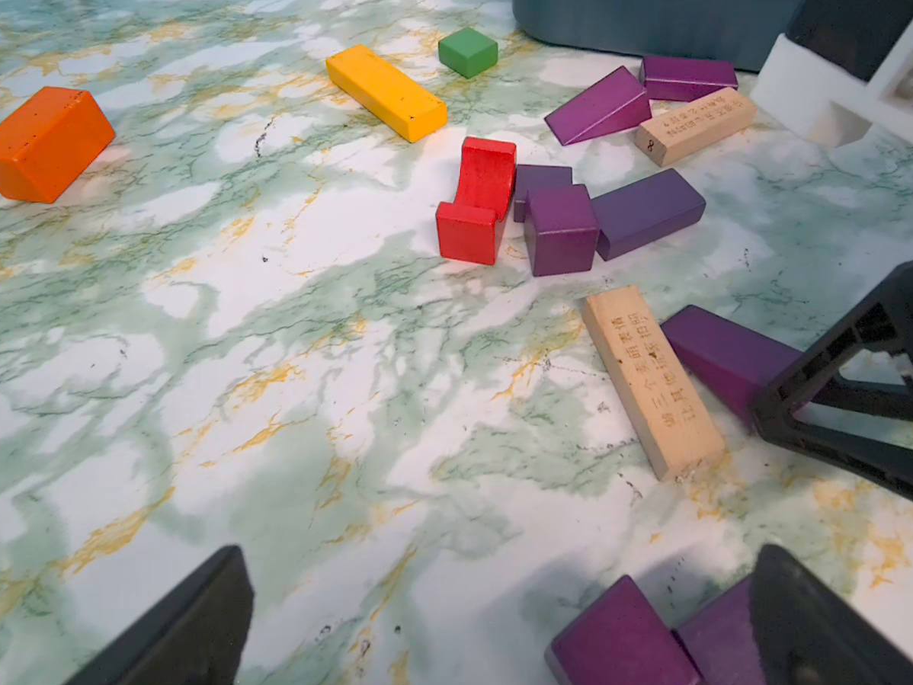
Name the object, the green cube at pixel (467, 51) or the purple brick at pixel (655, 206), that is farther from the gripper's fingertips. The green cube.
Given the dark teal-grey plastic storage bin at pixel (640, 7) and the purple cube at pixel (619, 664), which one is farther from the end-effector's fingertips? The dark teal-grey plastic storage bin.
